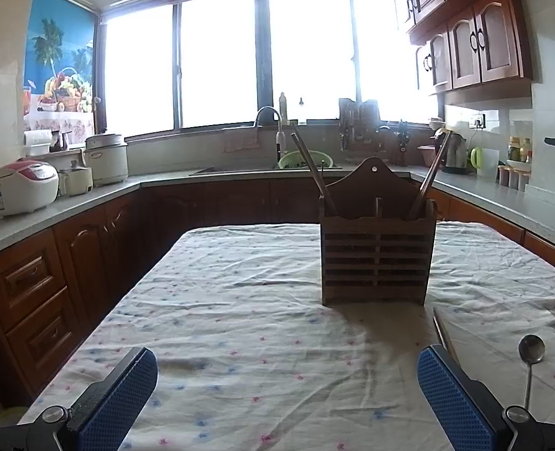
Compute the depth of the surface at x=150, y=168 in camera coordinates.
(A) 85.5 in
(B) 160.2 in

A

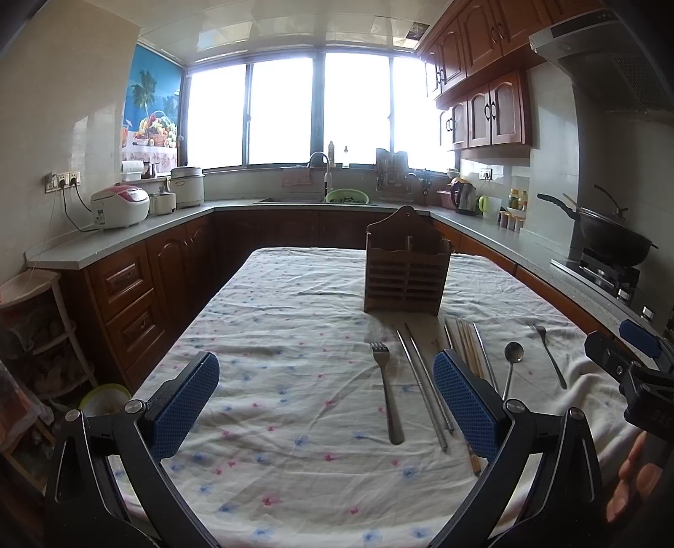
Compute the depth of the surface at x=378, y=190 in camera coordinates.
(A) 473.0 in
(B) 137.0 in
(C) 73.7 in
(D) 254.5 in

C

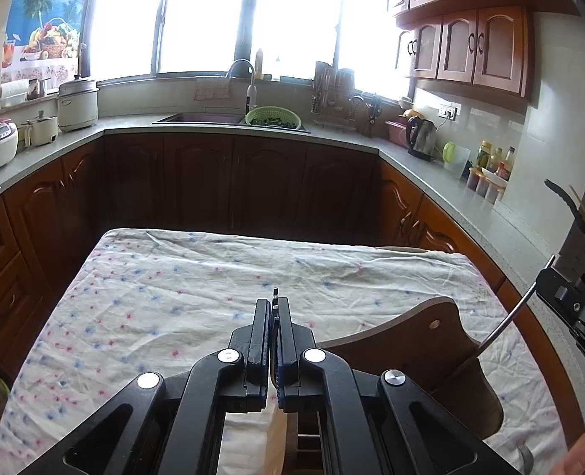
Compute the depth of the surface at x=94, y=291 in camera coordinates.
(A) 7.3 in
(B) 11.1 in

B

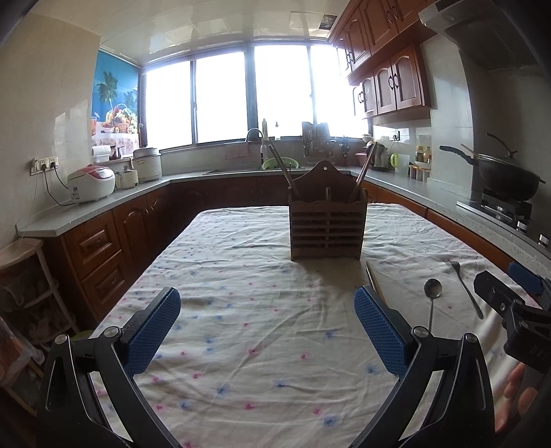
Compute the depth of the surface at x=108, y=151 in camera coordinates.
(A) 30.4 in
(B) 55.6 in

B

